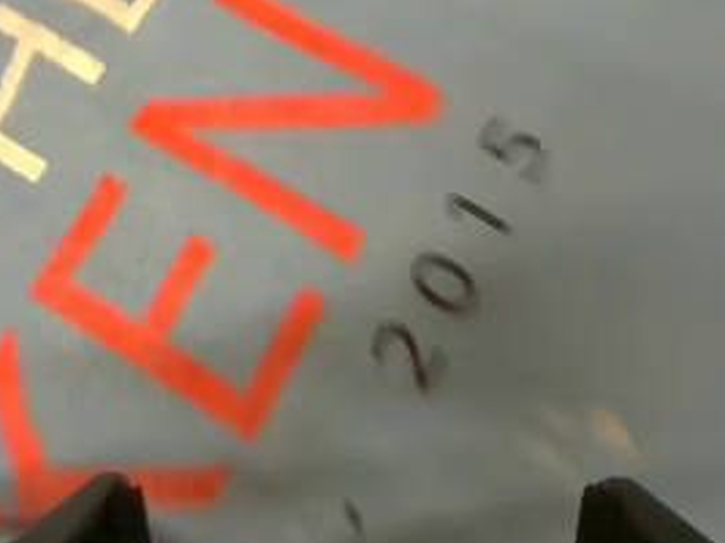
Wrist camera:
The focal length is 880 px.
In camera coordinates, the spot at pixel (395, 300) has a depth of 18 cm.
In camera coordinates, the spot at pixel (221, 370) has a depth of 18 cm.
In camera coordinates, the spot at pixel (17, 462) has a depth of 18 cm.
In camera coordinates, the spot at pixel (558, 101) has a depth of 19 cm.
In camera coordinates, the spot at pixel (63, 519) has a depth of 8 cm.
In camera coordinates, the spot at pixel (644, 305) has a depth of 18 cm.
